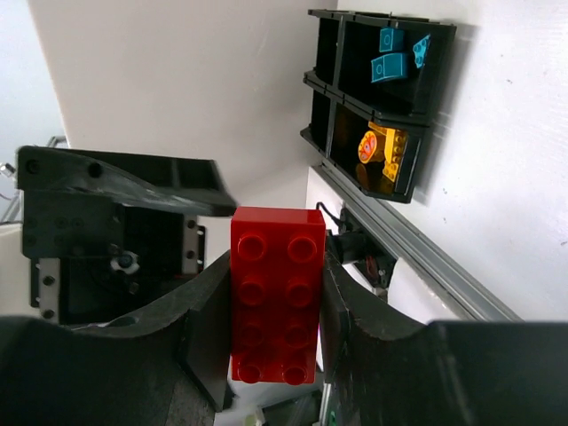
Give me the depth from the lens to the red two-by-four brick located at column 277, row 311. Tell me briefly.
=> 0.121 meters, roughly.
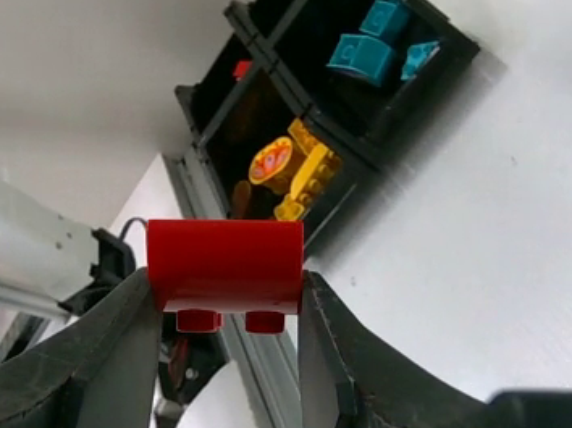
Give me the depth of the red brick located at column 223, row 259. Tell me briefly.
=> 0.128 meters, roughly.
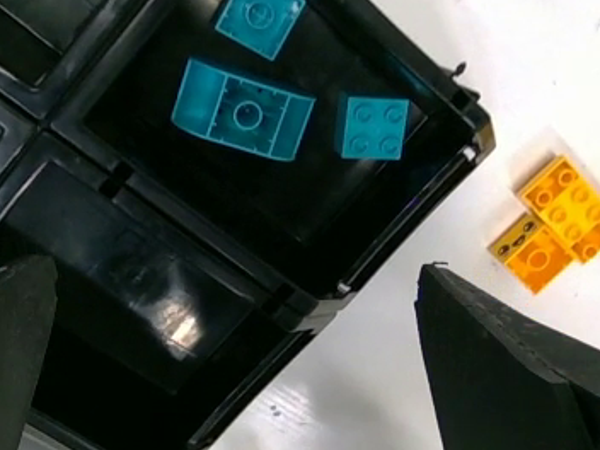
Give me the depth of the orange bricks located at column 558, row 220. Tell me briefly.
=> 0.383 meters, roughly.
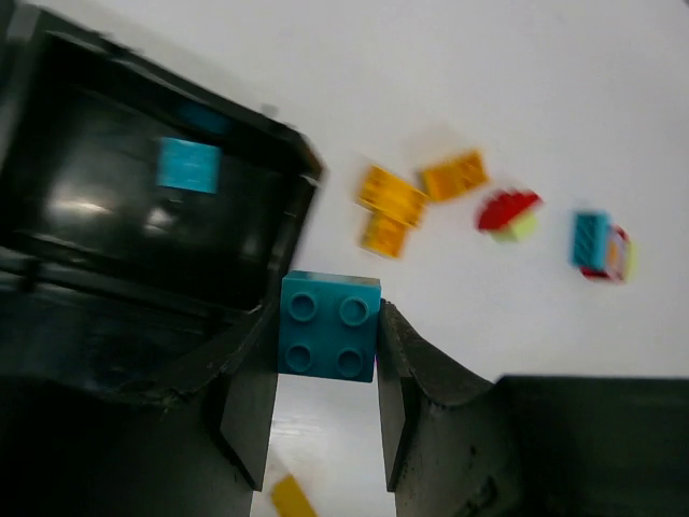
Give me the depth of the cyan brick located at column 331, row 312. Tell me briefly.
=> 0.135 meters, roughly.
